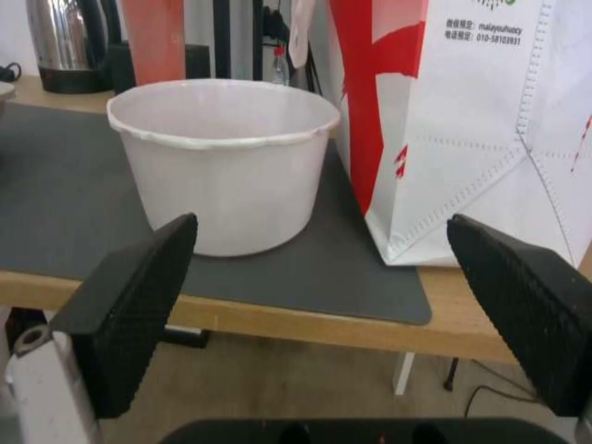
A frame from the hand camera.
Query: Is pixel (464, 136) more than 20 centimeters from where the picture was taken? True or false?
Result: true
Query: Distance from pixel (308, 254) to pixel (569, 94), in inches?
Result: 10.5 inches
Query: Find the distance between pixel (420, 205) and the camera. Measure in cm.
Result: 30.6 centimeters
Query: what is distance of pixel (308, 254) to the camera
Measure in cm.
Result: 32.3 centimeters
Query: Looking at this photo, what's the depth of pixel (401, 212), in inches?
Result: 12.0 inches
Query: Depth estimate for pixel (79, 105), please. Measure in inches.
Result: 26.1 inches
